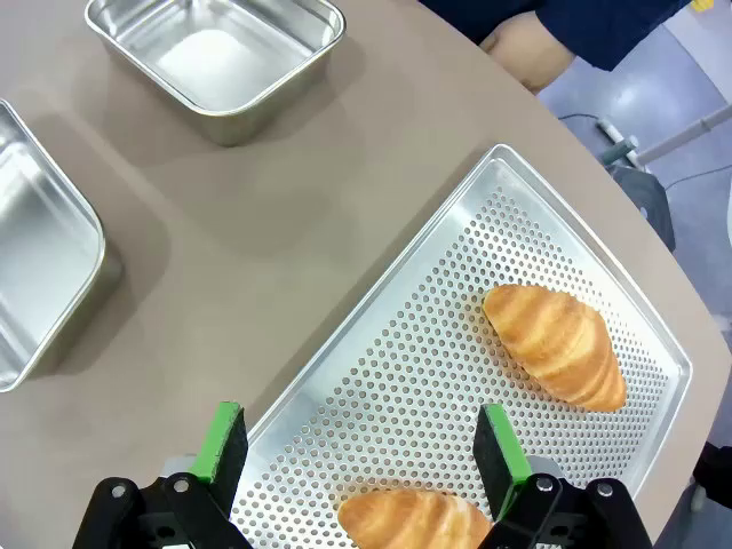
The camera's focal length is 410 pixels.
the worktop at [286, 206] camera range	26.9 cm
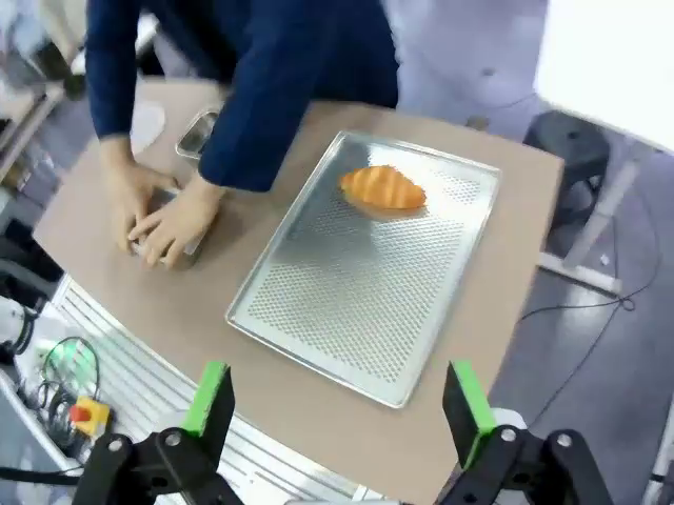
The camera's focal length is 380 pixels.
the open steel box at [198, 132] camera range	76.5 cm
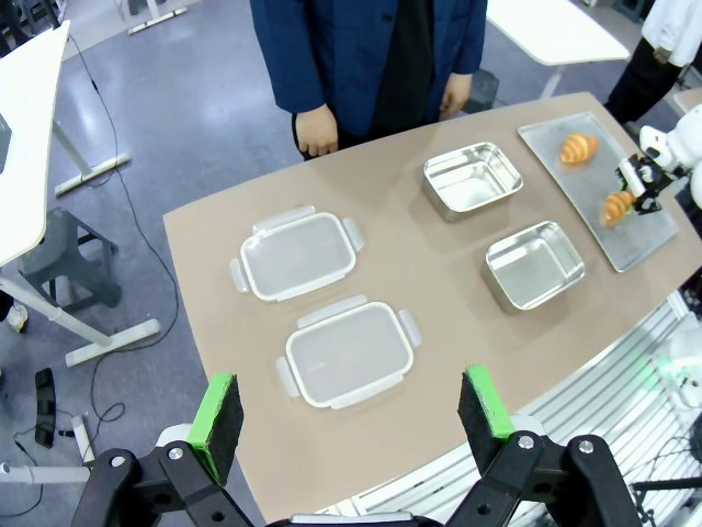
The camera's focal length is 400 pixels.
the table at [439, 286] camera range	68.5 cm
